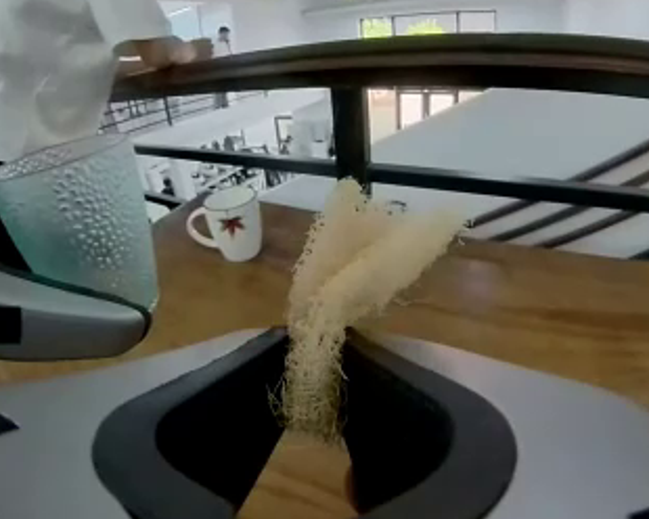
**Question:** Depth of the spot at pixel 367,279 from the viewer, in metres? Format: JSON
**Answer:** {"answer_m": 0.11}

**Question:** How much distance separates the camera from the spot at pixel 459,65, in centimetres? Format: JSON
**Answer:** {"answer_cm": 37}

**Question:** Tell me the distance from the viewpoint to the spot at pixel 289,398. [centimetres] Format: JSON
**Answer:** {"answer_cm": 10}

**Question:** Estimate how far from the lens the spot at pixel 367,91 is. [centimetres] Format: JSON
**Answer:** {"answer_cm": 47}

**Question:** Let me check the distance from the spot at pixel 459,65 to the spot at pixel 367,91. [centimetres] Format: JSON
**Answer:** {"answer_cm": 16}

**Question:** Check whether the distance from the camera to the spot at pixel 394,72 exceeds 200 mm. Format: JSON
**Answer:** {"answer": true}

